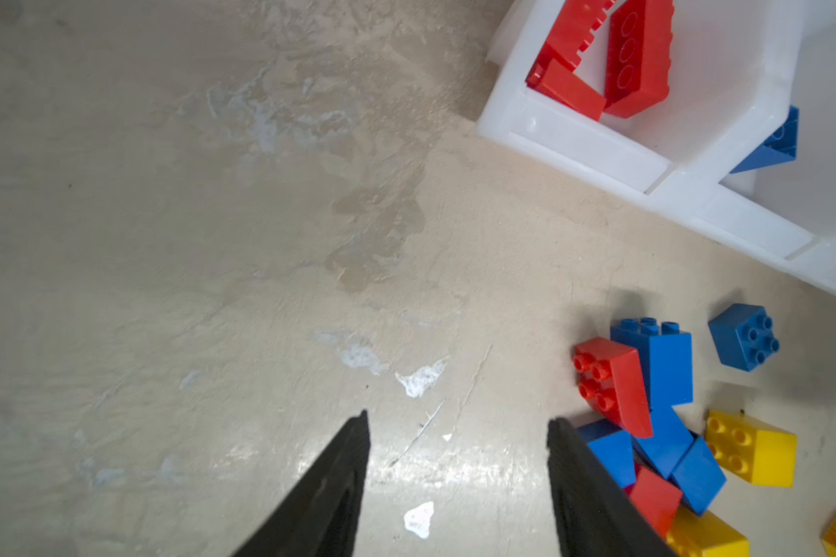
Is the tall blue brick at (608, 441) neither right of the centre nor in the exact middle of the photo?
no
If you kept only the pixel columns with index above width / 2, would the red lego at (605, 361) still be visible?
yes
